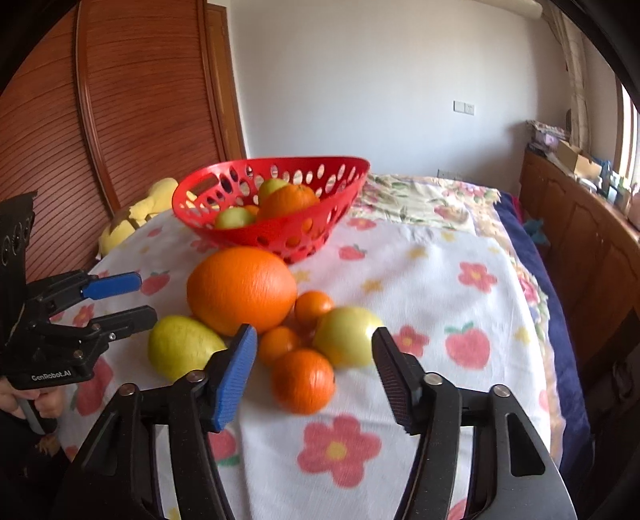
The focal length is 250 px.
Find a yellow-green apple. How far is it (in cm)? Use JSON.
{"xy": [347, 335], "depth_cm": 16.2}
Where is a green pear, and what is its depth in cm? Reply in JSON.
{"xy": [182, 351], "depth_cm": 14.9}
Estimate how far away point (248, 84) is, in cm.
174.6
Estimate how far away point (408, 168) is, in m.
1.828
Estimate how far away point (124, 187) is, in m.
0.699
